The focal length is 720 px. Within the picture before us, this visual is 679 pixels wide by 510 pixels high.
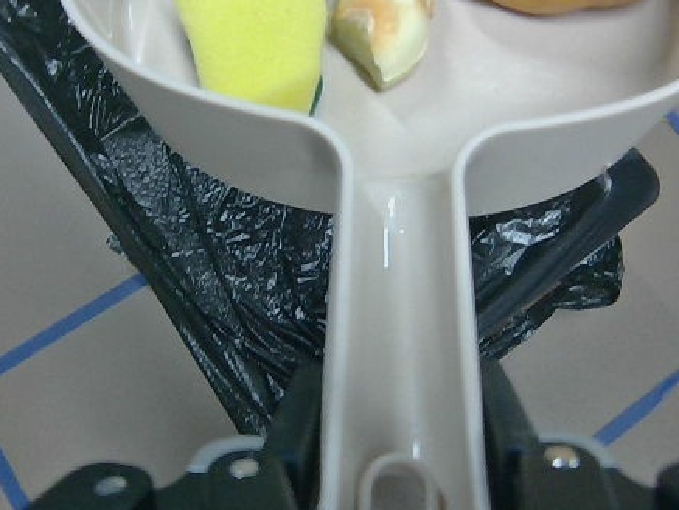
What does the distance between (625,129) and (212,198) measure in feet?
0.758

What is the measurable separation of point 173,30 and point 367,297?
12.2 centimetres

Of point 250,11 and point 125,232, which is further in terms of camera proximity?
point 125,232

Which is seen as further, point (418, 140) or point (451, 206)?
point (418, 140)

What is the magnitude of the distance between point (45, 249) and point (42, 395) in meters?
0.095

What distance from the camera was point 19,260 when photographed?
1.500 feet

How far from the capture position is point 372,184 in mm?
165

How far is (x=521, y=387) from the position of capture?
450mm

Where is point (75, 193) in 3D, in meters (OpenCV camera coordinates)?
(-0.175, -0.041, 0.476)

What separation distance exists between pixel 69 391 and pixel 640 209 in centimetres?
33.6

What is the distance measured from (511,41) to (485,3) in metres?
0.016

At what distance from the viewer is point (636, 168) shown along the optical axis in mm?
364

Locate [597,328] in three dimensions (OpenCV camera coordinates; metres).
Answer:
(0.169, 0.048, 0.470)

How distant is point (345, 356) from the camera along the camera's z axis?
142mm

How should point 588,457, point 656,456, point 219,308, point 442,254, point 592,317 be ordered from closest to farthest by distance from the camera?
point 588,457 → point 442,254 → point 219,308 → point 656,456 → point 592,317

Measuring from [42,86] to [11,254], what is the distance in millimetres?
136

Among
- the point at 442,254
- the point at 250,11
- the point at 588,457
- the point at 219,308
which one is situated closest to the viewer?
the point at 588,457

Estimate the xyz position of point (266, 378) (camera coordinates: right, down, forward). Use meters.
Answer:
(-0.035, 0.060, 0.346)

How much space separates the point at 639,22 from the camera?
0.222m

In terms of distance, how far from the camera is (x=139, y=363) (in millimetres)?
435

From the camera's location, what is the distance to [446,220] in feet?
0.506

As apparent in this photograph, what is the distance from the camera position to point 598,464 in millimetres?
106

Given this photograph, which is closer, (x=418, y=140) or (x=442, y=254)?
(x=442, y=254)
